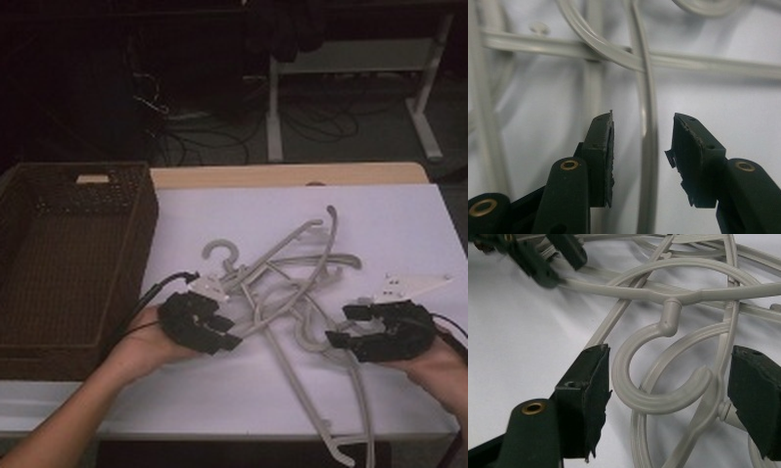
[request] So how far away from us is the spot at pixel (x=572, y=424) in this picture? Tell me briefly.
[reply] Approximately 73 mm.
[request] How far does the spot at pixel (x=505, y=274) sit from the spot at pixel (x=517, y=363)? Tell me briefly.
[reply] Roughly 139 mm.
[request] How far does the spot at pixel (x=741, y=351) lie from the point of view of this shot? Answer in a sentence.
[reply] It's roughly 91 mm from the lens.
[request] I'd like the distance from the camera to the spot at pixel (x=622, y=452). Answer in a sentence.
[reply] The depth is 163 mm.
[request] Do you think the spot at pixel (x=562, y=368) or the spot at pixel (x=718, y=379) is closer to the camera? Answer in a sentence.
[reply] The spot at pixel (x=718, y=379) is closer.
